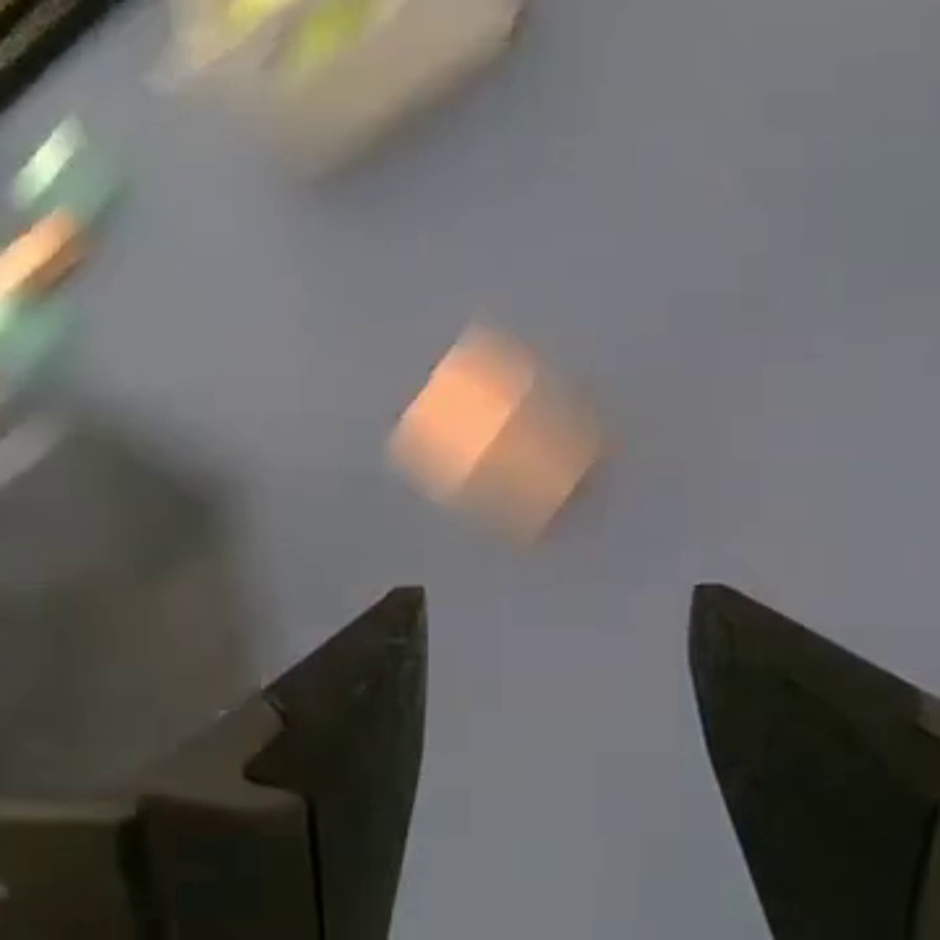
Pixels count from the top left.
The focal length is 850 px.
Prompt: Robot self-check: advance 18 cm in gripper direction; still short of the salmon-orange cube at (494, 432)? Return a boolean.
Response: False

